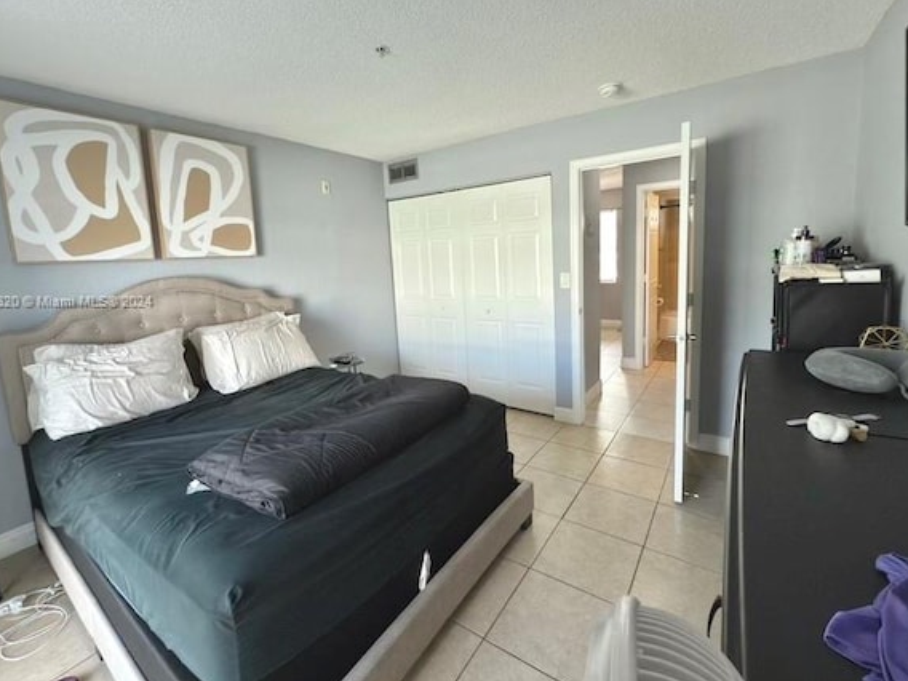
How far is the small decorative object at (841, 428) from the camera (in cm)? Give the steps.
Opposite edges: (805, 424), (868, 434)
Physical size ≈ 16.6 cm
Apparent size = sqrt((868 - 805)^2 + (434 - 424)^2) = 64 px
Focal length ≈ 420 px
Distance from the camera = focal length * physical size / apparent size = 420 * 16.6 / 64 = 108.9 cm
